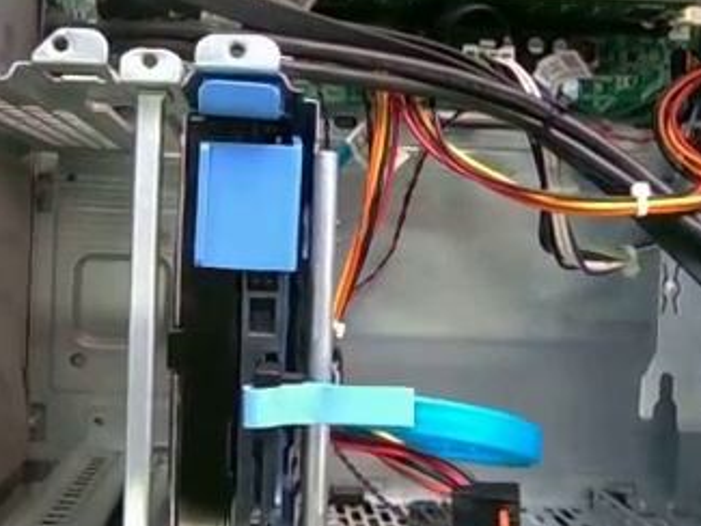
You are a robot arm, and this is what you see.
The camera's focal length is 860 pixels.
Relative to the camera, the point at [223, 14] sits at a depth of 24 centimeters.
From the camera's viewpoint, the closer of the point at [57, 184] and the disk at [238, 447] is the disk at [238, 447].
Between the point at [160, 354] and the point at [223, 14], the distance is 11 centimeters.
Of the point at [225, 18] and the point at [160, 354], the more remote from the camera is the point at [225, 18].
